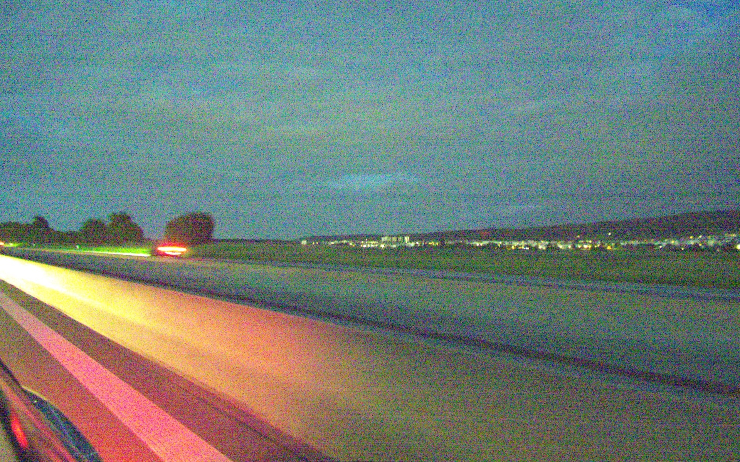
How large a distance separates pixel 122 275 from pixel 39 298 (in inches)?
239

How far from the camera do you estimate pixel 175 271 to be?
476 inches

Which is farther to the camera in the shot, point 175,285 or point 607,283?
point 607,283

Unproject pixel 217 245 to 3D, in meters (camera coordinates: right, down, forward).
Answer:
(-21.51, 2.20, 56.17)

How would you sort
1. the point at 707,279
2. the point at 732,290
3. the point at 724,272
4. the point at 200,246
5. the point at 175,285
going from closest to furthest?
the point at 175,285 < the point at 732,290 < the point at 707,279 < the point at 724,272 < the point at 200,246

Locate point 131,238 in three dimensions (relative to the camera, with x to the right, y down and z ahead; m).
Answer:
(-45.60, 1.70, 75.40)

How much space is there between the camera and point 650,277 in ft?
55.3

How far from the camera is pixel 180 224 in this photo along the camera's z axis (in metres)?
59.5

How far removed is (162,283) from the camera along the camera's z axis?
12199mm

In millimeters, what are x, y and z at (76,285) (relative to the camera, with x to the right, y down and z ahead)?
(-5714, 1085, 7632)

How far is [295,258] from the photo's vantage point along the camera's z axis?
3448 centimetres

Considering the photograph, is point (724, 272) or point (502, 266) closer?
point (724, 272)

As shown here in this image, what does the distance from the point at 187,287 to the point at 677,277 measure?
19094 mm

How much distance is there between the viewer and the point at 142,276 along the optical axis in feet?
44.8

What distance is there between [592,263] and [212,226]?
50024 mm

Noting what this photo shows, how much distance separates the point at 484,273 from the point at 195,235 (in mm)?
46121

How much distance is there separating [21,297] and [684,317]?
43.9 ft

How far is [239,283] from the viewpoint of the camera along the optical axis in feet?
31.8

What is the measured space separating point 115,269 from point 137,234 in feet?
213

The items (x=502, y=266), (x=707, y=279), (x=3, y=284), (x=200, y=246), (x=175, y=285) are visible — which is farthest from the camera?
(x=200, y=246)

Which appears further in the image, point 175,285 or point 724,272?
point 724,272

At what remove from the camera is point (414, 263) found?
2684cm

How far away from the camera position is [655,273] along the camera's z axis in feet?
58.6
